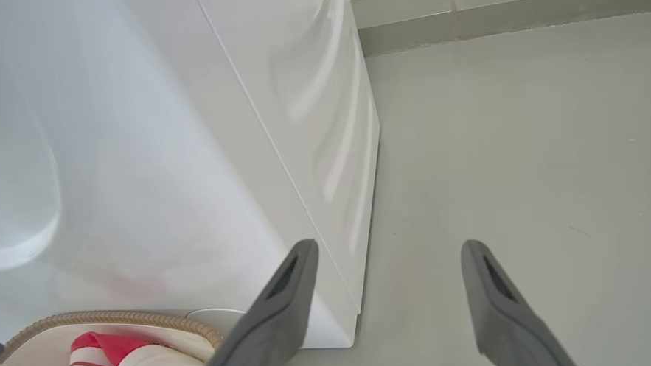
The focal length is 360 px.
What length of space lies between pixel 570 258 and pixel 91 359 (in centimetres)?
52.1

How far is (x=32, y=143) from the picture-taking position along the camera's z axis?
0.244 metres

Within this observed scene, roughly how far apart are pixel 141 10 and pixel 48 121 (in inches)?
3.55

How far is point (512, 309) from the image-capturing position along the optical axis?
70mm

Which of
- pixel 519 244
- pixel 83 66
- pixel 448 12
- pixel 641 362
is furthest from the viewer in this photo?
pixel 448 12

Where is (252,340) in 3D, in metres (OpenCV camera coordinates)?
(-0.014, 0.030, 0.071)

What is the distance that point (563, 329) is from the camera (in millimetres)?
347

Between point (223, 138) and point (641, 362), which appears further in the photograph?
point (641, 362)

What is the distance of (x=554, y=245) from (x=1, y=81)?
1.704 ft

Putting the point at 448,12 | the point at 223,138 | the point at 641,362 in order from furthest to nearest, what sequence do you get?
1. the point at 448,12
2. the point at 641,362
3. the point at 223,138

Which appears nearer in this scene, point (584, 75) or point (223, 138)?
point (223, 138)

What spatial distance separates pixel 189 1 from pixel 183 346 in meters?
0.301

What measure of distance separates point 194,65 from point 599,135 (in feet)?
1.935

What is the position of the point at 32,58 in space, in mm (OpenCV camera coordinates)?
(-133, -57, 180)

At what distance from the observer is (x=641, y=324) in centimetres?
32.1

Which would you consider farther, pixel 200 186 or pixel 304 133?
pixel 304 133

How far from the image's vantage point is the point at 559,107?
589 millimetres

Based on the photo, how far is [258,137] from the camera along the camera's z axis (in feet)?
0.817

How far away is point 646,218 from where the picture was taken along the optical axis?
39.6 centimetres

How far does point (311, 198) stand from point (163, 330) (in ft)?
0.626

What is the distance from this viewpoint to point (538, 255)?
41.4 cm

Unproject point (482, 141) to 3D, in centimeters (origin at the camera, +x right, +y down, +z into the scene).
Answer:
(26.9, -7.2, 59.2)

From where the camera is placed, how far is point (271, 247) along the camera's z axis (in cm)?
26.6
